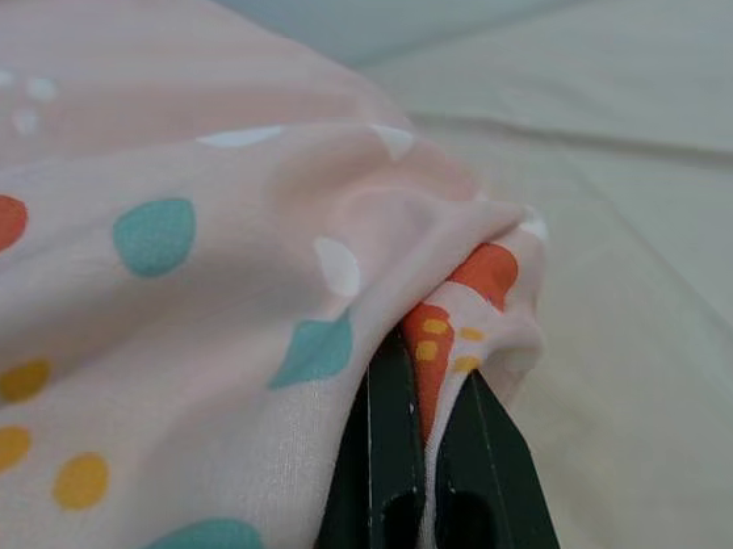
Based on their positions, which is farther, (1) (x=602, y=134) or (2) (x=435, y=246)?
(1) (x=602, y=134)

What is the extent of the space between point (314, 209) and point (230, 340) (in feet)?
0.12

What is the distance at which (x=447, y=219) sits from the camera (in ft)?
0.35

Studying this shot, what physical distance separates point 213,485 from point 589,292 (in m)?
0.28

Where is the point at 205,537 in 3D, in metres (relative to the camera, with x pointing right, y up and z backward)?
(-0.018, -0.030, -0.060)

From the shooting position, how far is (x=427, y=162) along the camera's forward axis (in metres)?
0.14

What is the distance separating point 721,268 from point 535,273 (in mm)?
223

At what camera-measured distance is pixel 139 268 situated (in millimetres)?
77

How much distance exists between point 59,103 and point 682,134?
423 millimetres

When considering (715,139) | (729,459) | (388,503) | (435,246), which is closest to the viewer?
(388,503)

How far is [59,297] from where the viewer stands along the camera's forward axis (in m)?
0.07

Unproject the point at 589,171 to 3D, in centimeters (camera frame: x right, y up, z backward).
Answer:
(16.8, 7.8, -39.7)

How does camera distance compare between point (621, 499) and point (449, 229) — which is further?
point (621, 499)

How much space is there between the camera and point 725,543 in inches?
7.49

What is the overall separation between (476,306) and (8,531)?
0.243 feet

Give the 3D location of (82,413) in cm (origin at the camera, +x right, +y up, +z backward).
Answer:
(-4.0, -2.0, -7.4)

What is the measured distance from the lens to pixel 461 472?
0.07 meters

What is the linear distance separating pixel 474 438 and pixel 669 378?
21.7 centimetres

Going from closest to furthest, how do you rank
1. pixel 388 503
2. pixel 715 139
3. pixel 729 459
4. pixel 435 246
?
pixel 388 503, pixel 435 246, pixel 729 459, pixel 715 139

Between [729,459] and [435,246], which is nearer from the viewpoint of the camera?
[435,246]

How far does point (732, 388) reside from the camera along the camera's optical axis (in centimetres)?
23.4

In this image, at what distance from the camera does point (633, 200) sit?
355mm

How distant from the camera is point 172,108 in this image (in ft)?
0.43
